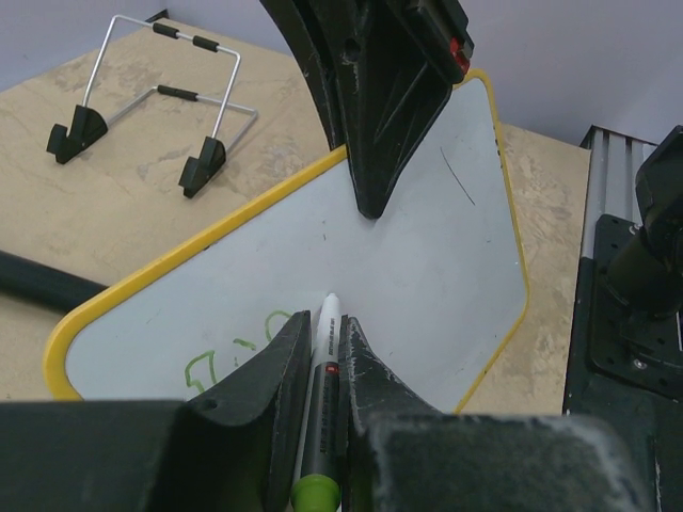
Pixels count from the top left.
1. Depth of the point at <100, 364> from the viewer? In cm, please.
About 14 centimetres.
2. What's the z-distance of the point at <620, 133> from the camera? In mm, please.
About 567 millimetres.
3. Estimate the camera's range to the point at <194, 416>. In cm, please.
About 4 centimetres.
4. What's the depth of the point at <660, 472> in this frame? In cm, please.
About 29 centimetres.
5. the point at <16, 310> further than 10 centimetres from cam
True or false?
True.
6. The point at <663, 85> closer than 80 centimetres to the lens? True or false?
True.
